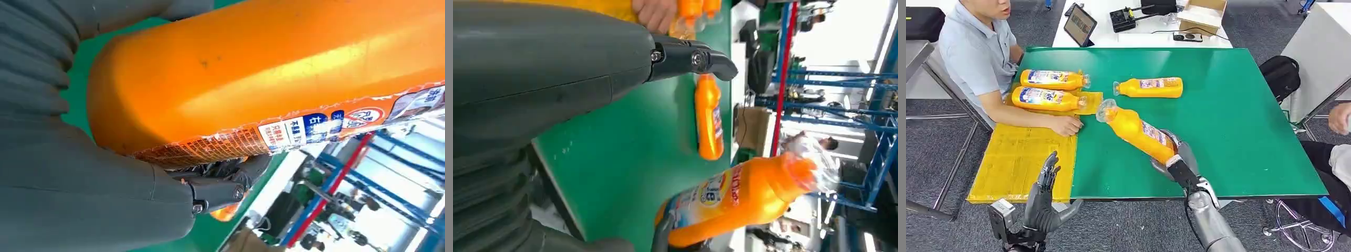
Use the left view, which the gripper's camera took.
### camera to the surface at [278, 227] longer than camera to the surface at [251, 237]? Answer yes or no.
yes

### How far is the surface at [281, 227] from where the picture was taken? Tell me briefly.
Close to 40.9 in.

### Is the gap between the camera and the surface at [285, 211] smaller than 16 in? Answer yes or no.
no

